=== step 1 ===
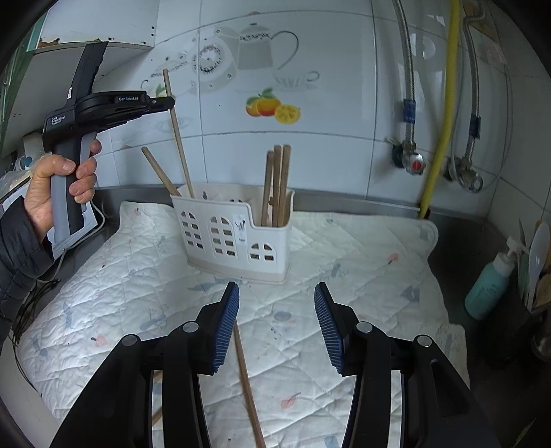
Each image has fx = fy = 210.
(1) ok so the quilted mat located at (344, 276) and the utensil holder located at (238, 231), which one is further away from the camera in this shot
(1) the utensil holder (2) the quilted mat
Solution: (2)
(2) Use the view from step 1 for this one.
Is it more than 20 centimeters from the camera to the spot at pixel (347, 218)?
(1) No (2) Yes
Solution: (2)
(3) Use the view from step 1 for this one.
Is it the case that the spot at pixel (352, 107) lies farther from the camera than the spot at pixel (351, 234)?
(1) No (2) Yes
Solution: (1)
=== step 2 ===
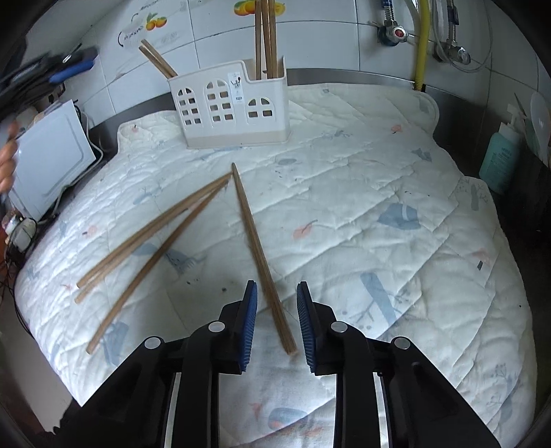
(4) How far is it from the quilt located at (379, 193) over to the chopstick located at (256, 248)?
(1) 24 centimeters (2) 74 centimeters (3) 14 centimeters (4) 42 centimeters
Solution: (3)
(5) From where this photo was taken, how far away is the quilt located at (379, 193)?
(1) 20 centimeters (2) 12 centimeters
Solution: (1)
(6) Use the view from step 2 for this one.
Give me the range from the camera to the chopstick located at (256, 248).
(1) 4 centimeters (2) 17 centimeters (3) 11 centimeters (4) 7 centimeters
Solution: (2)
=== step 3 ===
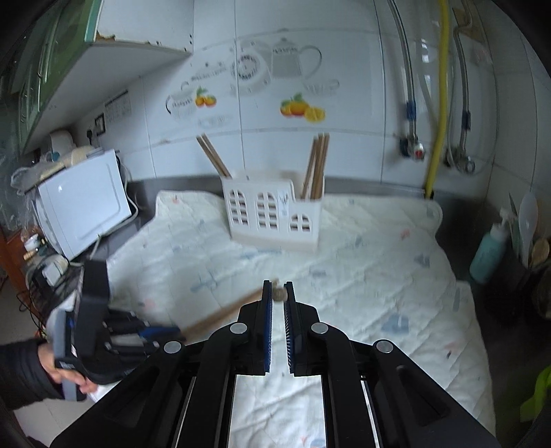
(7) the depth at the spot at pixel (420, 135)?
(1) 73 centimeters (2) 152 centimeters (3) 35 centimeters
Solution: (3)
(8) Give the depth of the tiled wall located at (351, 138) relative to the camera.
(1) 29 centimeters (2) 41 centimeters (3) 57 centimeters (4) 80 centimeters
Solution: (2)
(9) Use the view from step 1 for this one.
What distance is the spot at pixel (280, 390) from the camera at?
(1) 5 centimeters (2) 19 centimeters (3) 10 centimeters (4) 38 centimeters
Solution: (2)
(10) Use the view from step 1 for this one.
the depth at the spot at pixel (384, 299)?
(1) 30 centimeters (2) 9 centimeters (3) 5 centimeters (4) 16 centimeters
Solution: (1)
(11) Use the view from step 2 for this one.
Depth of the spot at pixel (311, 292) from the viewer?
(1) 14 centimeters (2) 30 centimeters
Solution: (1)
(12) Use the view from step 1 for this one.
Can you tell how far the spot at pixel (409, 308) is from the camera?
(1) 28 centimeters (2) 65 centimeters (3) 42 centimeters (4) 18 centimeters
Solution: (1)
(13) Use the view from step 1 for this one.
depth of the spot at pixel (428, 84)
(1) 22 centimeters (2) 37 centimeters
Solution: (1)
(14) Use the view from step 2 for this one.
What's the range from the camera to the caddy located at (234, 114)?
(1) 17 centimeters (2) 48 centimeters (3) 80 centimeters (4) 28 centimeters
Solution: (4)
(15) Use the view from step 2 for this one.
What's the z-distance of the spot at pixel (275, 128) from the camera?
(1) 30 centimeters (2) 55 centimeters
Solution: (1)
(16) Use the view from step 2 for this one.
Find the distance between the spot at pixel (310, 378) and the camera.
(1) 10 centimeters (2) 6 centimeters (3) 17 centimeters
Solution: (1)
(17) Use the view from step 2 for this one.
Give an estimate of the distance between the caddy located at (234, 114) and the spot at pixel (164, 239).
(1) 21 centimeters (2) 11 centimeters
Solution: (1)
